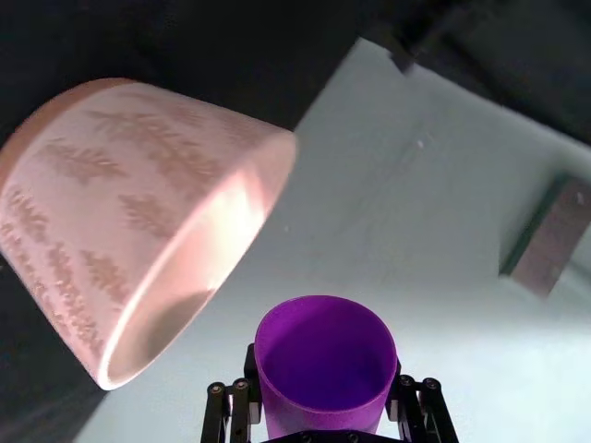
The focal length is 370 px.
the point at (x=162, y=207) depth value: 0.108 m
the cup located at (x=325, y=375) distance from lens: 0.164 m
the point at (x=266, y=54) vs the point at (x=234, y=138) nearer camera: the point at (x=234, y=138)
